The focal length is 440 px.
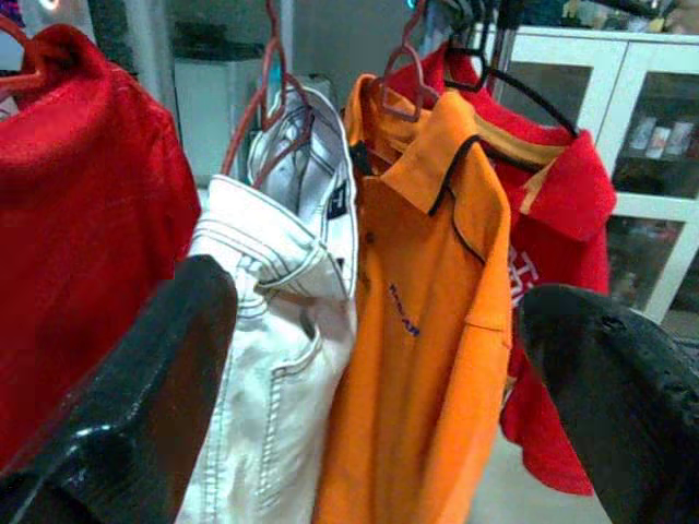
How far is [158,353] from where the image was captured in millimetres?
67

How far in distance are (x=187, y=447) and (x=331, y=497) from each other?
1.469 ft

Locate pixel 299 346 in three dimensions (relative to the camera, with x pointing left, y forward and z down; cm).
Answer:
(3.1, 28.1, 5.7)

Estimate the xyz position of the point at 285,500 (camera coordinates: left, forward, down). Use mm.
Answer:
(46, 322, 178)

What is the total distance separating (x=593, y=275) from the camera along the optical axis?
1.200ft

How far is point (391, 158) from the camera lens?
41.3 centimetres

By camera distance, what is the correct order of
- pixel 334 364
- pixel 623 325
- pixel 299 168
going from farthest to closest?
pixel 299 168, pixel 334 364, pixel 623 325

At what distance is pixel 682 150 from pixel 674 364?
54.09 inches

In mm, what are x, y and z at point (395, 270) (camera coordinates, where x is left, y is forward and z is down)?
(-44, 408, 12)

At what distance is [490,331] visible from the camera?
11.94 inches

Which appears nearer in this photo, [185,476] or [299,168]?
[185,476]

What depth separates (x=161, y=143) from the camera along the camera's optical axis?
0.36 meters

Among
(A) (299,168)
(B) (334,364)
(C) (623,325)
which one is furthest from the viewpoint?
(A) (299,168)

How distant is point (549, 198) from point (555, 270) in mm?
70

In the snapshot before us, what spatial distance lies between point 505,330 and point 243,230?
0.623 ft

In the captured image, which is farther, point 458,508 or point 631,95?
point 631,95

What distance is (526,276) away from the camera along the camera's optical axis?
1.360 ft

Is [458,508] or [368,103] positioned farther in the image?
[368,103]

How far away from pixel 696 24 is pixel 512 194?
109.7cm

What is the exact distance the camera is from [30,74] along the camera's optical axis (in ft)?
0.89

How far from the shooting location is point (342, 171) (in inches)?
14.11

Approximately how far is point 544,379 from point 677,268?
4.808ft

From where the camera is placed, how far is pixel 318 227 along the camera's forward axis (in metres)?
0.34
